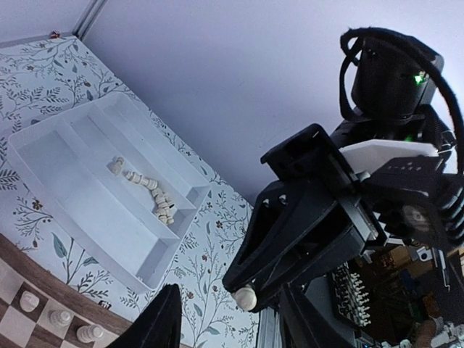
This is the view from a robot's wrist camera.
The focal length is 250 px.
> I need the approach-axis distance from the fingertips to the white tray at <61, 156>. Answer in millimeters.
219 mm
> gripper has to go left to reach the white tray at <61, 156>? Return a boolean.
True
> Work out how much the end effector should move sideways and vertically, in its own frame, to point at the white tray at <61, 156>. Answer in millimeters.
Left by 246 mm, down by 25 mm
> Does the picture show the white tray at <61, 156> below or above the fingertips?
Above
